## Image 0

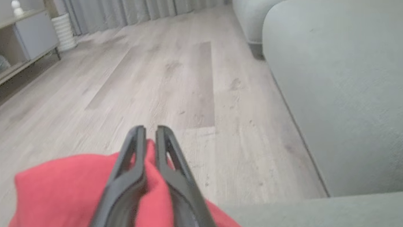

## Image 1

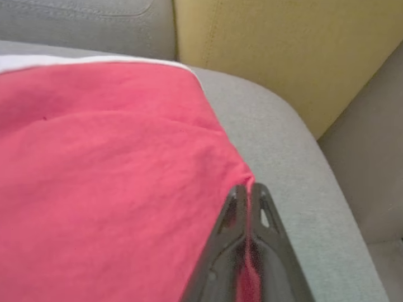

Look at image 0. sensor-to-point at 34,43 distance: 2.14 m
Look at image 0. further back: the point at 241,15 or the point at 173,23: the point at 173,23
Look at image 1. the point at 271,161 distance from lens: 0.24 m
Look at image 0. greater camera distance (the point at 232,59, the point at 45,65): the point at 45,65
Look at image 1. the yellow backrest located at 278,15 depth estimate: 0.32 m
